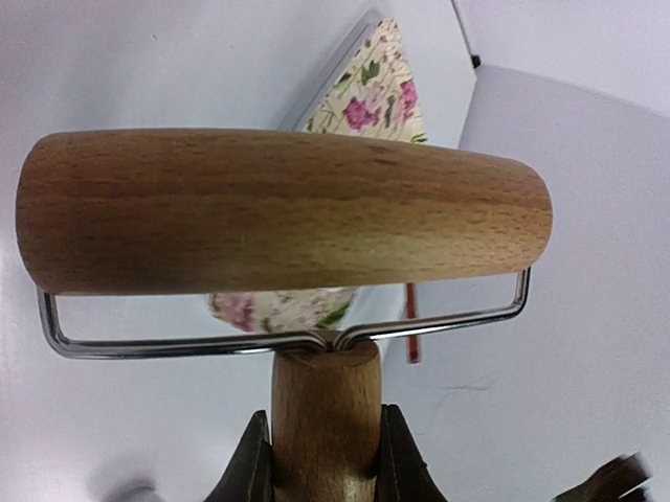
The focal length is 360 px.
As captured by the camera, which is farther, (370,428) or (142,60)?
(142,60)

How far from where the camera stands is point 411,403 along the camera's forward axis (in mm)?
651

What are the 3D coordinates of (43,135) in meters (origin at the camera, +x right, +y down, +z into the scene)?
(-0.121, -0.047, 0.115)

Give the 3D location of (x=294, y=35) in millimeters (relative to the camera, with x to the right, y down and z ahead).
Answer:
(-21, -143, 214)

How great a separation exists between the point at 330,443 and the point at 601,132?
730mm

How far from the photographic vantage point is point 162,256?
0.173 ft

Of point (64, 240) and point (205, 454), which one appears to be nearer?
point (64, 240)

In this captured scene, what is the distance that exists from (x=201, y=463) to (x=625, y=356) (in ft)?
2.218

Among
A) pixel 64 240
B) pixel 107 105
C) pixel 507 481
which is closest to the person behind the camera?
pixel 64 240

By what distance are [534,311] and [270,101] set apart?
1.871ft

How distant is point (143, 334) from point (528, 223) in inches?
8.26

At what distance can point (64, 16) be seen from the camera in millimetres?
100

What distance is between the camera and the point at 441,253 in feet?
0.211

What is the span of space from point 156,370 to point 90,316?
2.77 inches

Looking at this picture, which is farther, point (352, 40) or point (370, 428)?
point (352, 40)

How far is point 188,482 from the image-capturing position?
0.277m

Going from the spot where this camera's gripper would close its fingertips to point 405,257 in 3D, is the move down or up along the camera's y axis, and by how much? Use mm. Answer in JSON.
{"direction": "up", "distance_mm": 49}

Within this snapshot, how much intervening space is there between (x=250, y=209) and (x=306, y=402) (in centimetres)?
3.7

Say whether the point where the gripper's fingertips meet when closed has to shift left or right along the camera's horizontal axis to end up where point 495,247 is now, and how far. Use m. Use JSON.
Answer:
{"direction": "right", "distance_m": 0.034}

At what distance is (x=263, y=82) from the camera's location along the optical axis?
0.210 m

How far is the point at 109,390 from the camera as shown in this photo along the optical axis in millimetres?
182

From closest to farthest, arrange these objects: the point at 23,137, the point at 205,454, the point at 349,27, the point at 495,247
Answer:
the point at 495,247, the point at 23,137, the point at 349,27, the point at 205,454

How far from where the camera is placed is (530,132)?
579mm

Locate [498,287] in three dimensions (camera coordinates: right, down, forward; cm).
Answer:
(31.3, 7.7, 59.3)

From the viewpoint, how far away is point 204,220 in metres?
0.052

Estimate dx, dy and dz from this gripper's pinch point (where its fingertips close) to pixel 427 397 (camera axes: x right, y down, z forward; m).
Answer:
(0.199, 0.249, 0.543)

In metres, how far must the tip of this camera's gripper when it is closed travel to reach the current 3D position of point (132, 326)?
0.148
